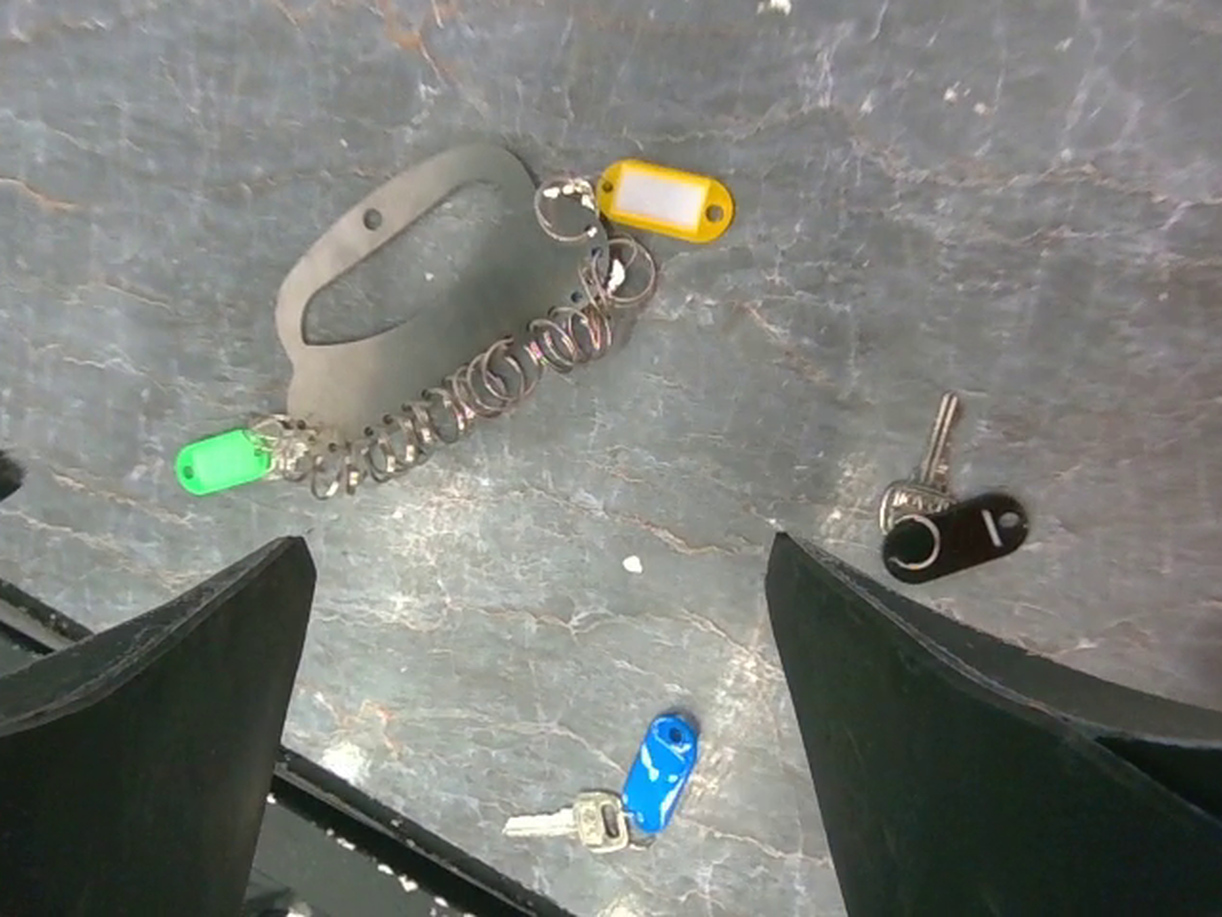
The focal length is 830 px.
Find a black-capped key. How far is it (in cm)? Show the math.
Pixel: (942, 543)
Opposite edges: (885, 559), (1024, 513)
Span in the image = sqrt((1024 - 885)^2 + (559 - 513)^2) = 146 px
Actual span: about 4.8 cm
Distance = focal length * actual span / span in the image = 830 * 4.8 / 146 = 27.3 cm
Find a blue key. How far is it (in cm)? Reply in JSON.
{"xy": [667, 755], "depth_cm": 31.7}
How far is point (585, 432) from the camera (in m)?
0.31
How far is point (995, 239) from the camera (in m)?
0.27
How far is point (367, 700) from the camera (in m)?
0.35
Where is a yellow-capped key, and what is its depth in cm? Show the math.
Pixel: (655, 199)
Opposite edges: (598, 184), (731, 217)
Span in the image = sqrt((731 - 598)^2 + (217 - 184)^2) = 137 px
Actual span: about 4.9 cm
Distance = focal length * actual span / span in the image = 830 * 4.9 / 137 = 29.7 cm
